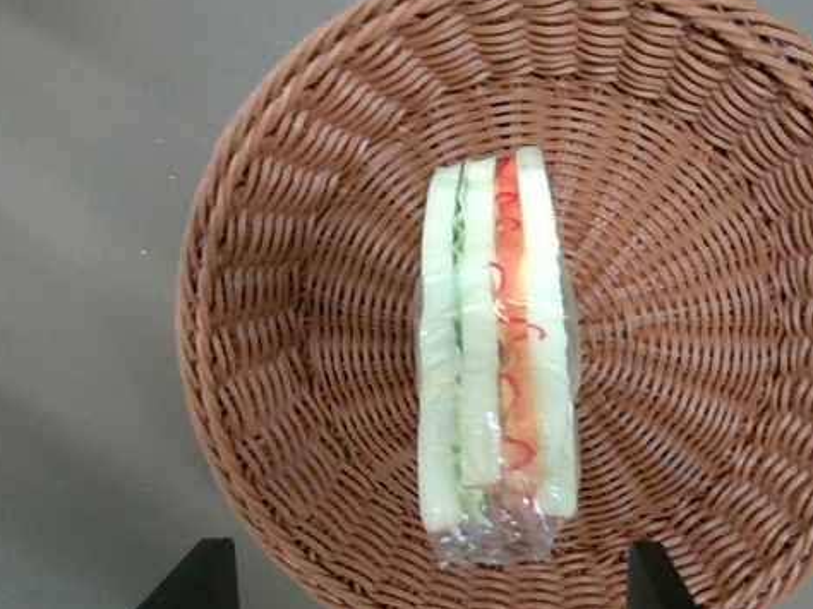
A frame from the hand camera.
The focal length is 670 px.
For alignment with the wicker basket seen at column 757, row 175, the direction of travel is right.
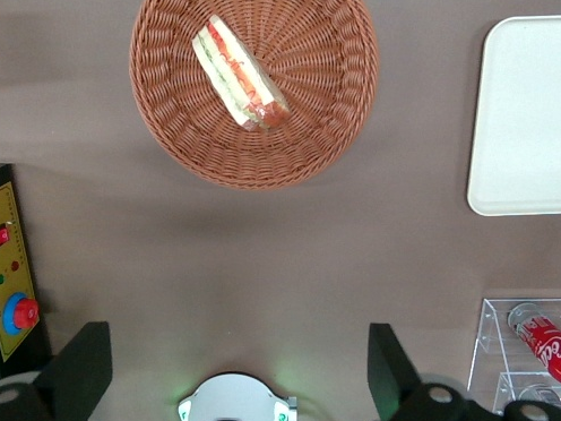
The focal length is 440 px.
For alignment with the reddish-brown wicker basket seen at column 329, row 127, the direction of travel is right.
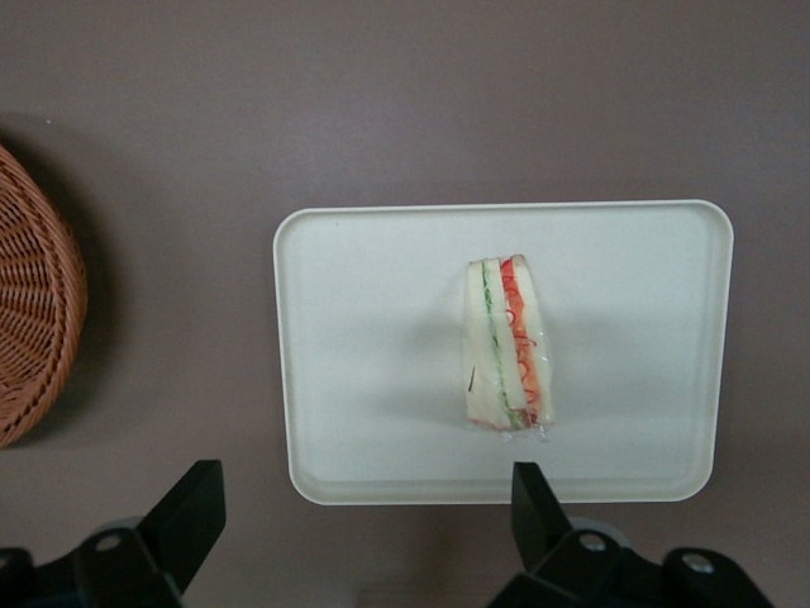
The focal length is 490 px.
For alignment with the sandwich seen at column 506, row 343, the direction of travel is right.
